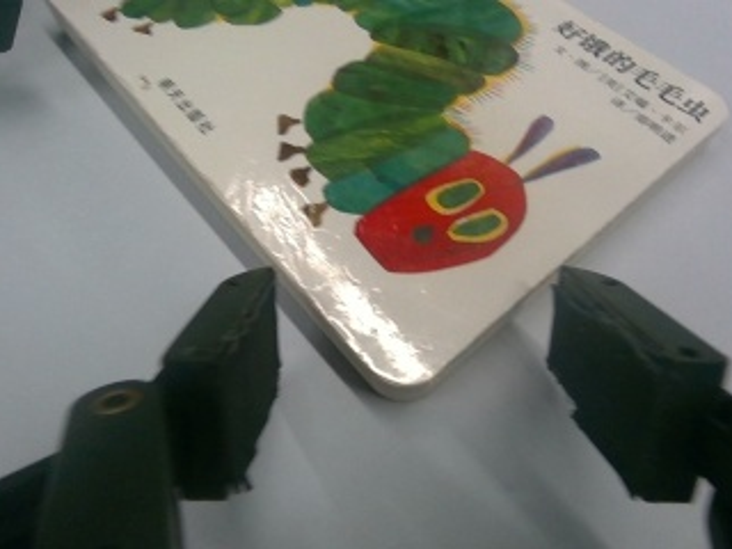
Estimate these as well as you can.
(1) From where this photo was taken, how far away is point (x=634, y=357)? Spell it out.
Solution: seven centimetres
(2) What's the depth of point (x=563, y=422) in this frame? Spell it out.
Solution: ten centimetres
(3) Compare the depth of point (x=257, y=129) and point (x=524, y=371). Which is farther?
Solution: point (x=257, y=129)
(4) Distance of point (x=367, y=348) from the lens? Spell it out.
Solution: ten centimetres
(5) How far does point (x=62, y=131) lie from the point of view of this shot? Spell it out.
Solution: fifteen centimetres
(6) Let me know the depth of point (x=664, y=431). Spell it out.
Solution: six centimetres
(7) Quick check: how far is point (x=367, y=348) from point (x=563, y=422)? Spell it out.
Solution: four centimetres
